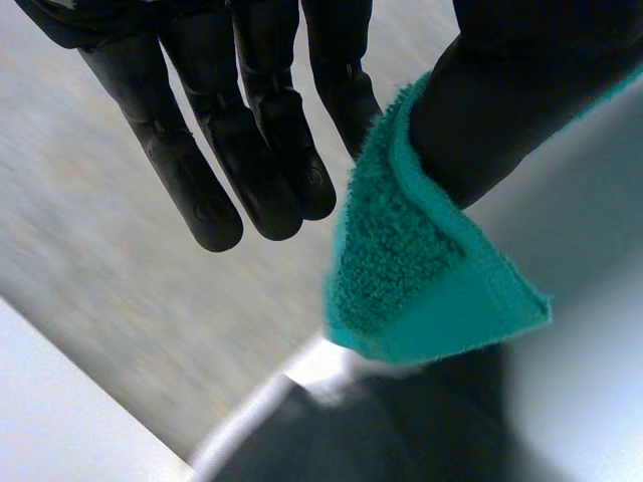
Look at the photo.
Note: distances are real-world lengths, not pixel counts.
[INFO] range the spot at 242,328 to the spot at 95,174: 0.299 metres.
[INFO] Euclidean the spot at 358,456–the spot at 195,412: 0.394 metres.
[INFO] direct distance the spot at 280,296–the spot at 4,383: 0.355 metres.
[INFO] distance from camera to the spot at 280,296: 0.597 metres.
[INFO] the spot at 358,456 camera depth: 0.271 metres.
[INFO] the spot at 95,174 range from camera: 0.539 metres.
